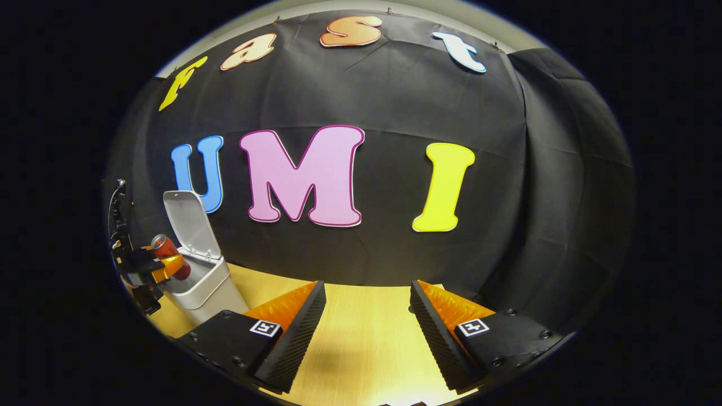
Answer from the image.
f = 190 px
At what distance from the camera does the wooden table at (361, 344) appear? Around 0.382 m.
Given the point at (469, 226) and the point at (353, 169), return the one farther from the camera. The point at (469, 226).
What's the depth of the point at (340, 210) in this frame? Around 0.495 m.
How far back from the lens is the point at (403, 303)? Around 0.567 m.
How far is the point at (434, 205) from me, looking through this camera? Around 0.496 m.
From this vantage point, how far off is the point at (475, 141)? Around 0.421 m.
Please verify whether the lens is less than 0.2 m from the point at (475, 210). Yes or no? No.
